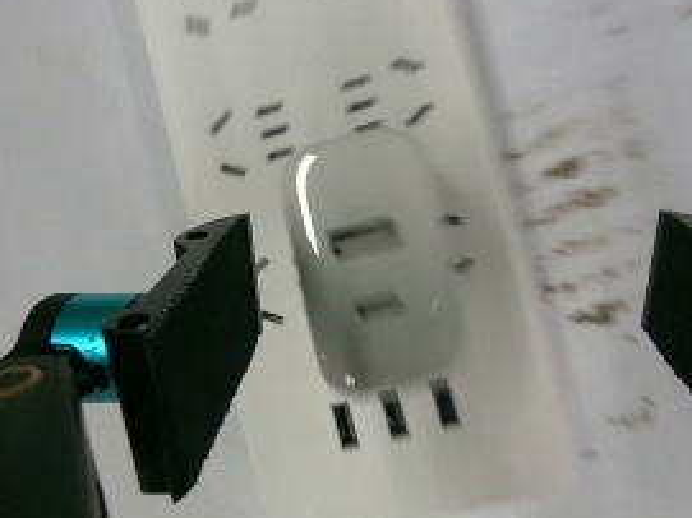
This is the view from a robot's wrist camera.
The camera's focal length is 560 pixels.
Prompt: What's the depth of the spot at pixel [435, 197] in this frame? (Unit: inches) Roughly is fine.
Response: roughly 6 inches

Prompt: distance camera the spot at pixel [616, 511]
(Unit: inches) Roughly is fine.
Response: roughly 6 inches

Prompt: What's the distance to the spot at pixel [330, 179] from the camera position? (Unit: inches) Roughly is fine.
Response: roughly 6 inches

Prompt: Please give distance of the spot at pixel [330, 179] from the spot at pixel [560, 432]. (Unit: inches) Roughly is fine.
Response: roughly 4 inches

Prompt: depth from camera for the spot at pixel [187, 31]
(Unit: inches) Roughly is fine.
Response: roughly 6 inches

